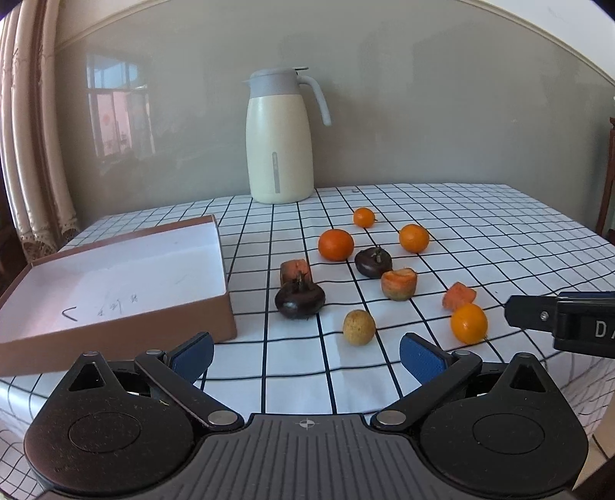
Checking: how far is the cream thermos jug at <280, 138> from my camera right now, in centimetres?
49.1 cm
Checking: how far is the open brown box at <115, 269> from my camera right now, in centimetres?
34.8 cm
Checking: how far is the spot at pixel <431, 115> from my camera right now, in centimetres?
59.1 cm
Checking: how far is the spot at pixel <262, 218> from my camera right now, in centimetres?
49.5 cm
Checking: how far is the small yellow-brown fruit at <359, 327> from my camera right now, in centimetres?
21.3 cm
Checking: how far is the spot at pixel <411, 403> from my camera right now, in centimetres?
6.5 cm
